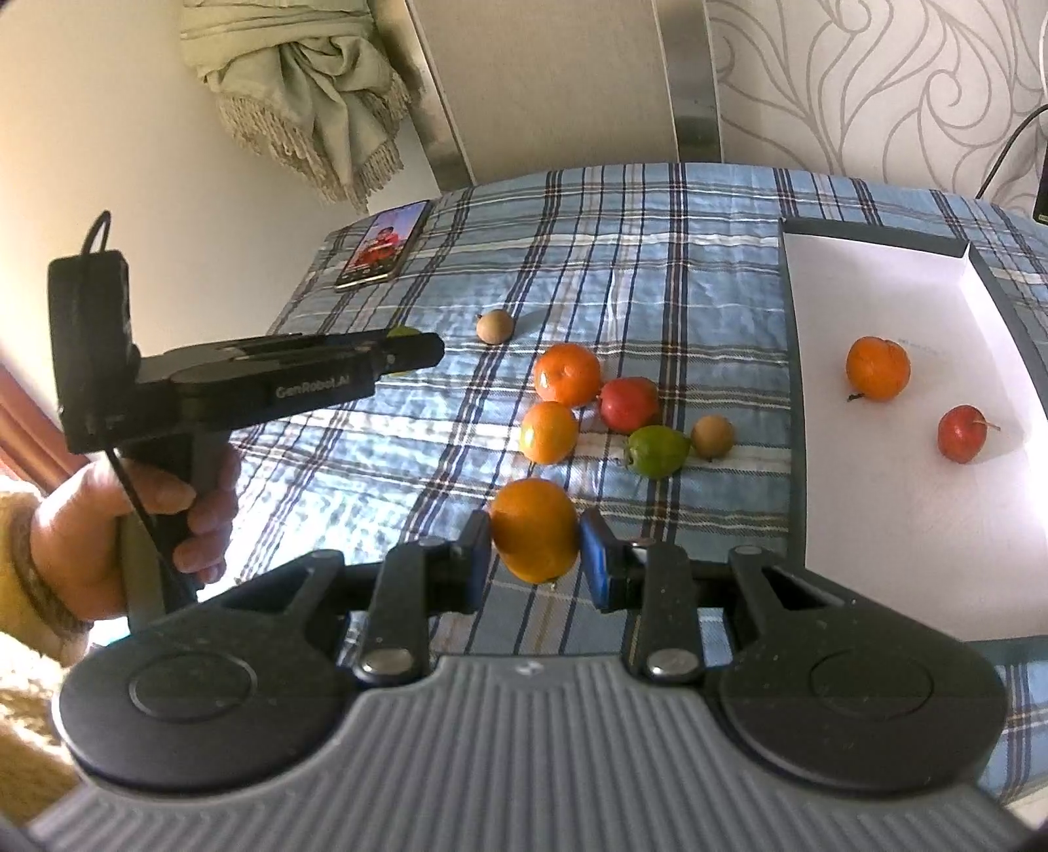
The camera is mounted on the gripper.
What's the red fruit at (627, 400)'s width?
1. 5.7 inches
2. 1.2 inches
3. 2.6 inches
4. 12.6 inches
2
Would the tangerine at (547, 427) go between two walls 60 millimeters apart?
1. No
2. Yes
2
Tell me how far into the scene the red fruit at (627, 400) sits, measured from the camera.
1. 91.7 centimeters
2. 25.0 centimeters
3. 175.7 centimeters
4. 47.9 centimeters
2
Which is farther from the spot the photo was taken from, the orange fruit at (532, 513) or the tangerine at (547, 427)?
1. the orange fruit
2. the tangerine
2
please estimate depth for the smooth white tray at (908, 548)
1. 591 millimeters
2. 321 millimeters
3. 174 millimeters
3
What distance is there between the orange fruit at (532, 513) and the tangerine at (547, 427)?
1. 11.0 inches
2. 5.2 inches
2
